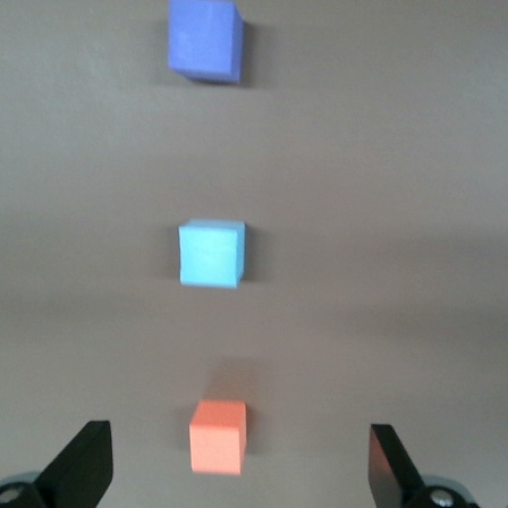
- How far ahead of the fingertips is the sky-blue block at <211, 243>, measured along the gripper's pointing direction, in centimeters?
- 30.1 centimeters
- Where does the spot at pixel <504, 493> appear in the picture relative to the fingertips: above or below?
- Below
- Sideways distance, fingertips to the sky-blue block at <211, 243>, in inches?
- Left 2.0 inches
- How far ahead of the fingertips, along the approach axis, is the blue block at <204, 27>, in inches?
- 10.5 inches
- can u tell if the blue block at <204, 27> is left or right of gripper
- Left
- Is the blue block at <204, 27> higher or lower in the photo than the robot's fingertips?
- Higher
